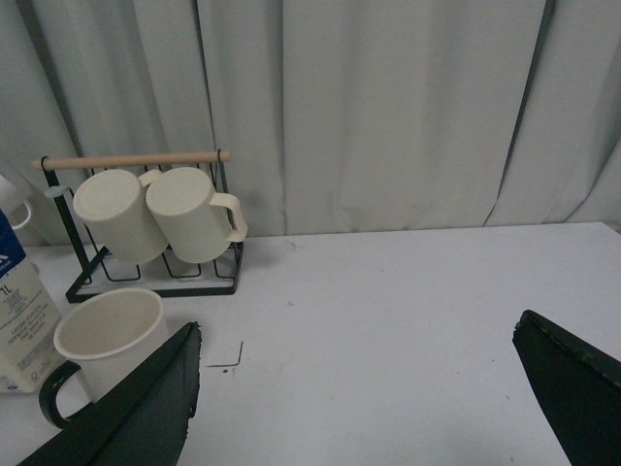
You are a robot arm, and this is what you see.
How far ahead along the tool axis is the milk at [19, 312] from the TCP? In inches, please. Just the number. 6.9
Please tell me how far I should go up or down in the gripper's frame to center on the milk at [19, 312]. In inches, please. 5.9 down
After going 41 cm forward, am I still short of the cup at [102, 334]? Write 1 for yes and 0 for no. 0
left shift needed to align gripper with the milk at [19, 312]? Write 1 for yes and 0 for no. 1
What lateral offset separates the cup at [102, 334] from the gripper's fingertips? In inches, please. 8.8 left
